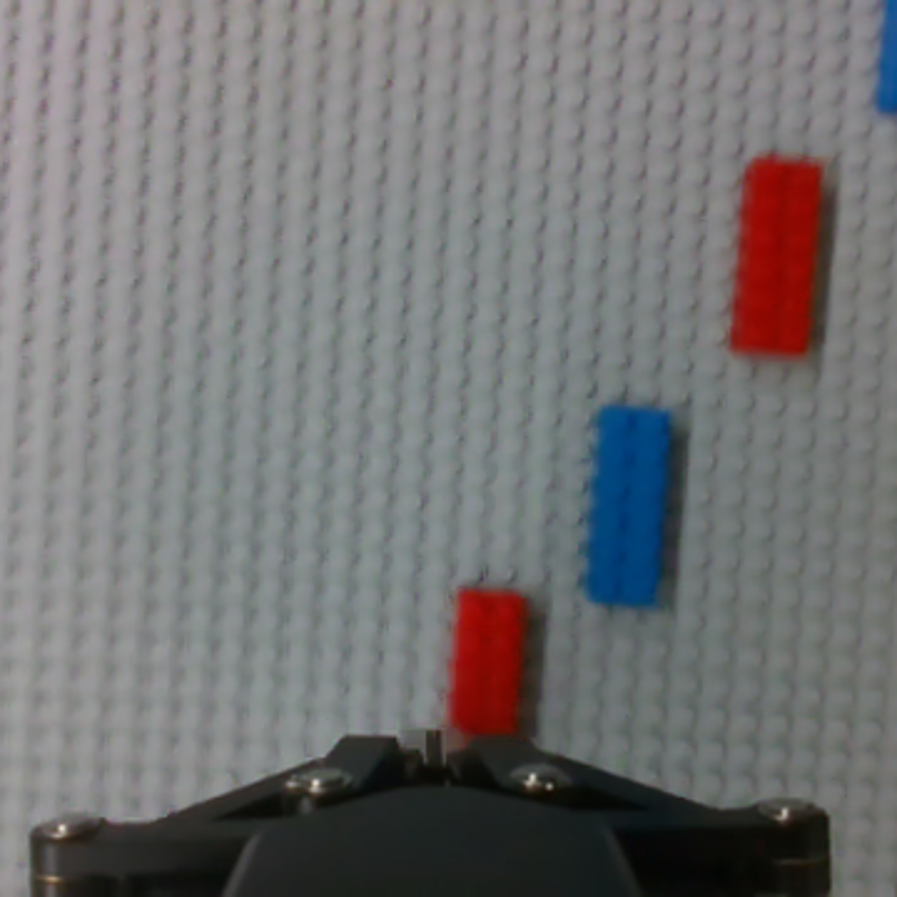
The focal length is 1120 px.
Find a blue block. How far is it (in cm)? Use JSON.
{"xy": [631, 427], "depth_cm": 26.9}
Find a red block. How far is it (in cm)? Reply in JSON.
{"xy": [781, 213], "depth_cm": 27.0}
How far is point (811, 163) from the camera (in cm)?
27.0
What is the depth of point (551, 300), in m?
0.28
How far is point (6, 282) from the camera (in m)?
0.27
